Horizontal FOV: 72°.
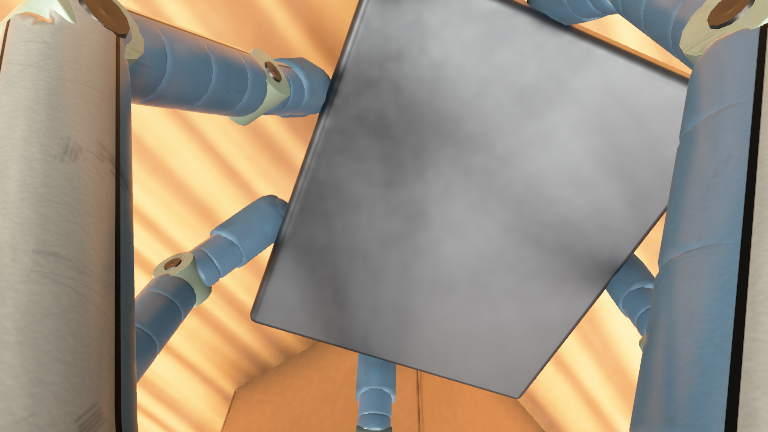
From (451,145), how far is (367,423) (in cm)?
10.1

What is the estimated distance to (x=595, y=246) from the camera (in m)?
0.169

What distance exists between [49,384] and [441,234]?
0.134 m

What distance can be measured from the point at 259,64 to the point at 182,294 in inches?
2.76

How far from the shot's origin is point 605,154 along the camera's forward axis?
6.00 inches

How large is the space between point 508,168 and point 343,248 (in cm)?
5.7

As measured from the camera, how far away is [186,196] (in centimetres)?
33.9

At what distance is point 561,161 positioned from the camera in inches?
6.05

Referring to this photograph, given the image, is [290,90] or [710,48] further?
[290,90]

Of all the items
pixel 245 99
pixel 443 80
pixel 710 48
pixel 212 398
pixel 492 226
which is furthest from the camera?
pixel 212 398

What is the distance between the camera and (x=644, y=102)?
144 mm

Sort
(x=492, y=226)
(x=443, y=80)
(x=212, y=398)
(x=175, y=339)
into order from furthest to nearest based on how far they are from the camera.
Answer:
(x=212, y=398) → (x=175, y=339) → (x=492, y=226) → (x=443, y=80)

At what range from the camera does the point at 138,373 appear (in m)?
0.128

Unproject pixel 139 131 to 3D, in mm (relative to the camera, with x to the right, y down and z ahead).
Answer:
(-147, -51, 317)

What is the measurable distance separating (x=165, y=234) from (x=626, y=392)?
0.367 m

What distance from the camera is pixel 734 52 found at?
0.060 m

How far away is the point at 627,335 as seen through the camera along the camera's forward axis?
388 millimetres

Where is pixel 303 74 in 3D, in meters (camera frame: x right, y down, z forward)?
(-0.020, -0.035, 0.132)

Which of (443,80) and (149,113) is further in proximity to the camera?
(149,113)

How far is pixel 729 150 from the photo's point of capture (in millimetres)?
53

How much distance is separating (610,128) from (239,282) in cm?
28.8

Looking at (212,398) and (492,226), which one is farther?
(212,398)

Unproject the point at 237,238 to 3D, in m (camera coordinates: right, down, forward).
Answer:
(-0.045, 0.007, 0.161)
